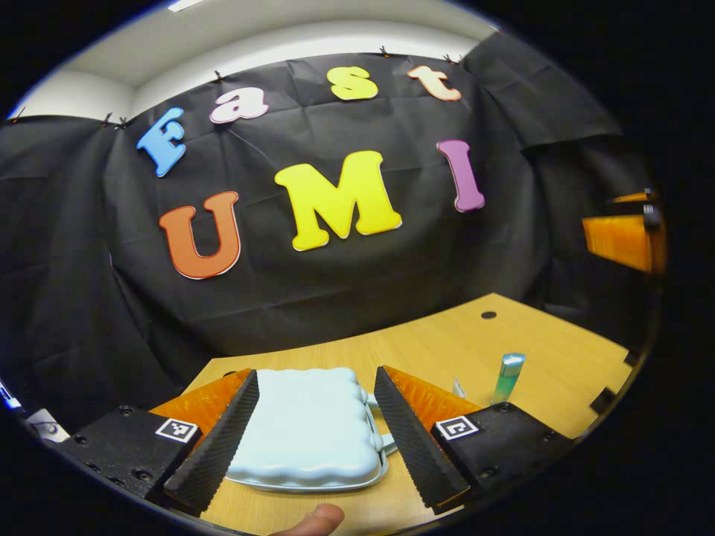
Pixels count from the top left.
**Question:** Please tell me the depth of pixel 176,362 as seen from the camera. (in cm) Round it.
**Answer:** About 65 cm.

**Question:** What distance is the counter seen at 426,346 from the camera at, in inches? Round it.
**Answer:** About 23 in.

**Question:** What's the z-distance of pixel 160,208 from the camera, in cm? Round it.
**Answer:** About 61 cm.

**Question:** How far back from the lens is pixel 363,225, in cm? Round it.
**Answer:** About 71 cm.

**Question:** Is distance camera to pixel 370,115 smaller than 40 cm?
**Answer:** No.

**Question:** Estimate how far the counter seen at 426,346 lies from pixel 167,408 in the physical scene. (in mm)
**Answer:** About 617 mm.

